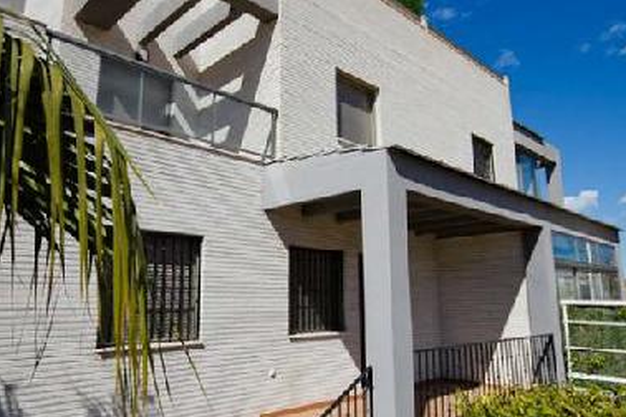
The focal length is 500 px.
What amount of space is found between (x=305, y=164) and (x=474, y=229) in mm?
4306

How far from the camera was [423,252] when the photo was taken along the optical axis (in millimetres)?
10343

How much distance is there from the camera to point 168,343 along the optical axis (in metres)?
5.80

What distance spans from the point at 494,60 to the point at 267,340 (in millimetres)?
10554

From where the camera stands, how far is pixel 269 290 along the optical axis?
693 centimetres

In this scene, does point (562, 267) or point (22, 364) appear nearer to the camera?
point (22, 364)

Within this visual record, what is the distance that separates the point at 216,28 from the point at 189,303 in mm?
4718

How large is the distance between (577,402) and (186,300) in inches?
165

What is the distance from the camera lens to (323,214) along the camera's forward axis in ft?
25.8

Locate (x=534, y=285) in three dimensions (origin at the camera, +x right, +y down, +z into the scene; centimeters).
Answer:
(393, 138, 927)

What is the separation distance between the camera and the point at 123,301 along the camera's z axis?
139 centimetres

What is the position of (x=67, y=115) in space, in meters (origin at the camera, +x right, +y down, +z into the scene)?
(-0.93, -0.35, 1.81)

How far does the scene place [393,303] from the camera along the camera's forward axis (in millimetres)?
5490

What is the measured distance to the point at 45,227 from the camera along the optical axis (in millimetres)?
2025

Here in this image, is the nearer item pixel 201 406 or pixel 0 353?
pixel 0 353

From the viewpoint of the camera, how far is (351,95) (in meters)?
9.44

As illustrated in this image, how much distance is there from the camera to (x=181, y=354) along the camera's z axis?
18.9ft

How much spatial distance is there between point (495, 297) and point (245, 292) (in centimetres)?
550

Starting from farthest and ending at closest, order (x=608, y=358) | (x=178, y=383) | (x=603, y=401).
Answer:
(x=608, y=358) → (x=178, y=383) → (x=603, y=401)

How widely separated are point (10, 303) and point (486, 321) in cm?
835

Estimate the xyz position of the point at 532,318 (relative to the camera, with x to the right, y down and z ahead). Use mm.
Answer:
(3896, 1974, 9262)

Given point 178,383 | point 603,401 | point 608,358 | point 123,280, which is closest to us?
point 123,280

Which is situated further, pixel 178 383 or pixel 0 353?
pixel 178 383
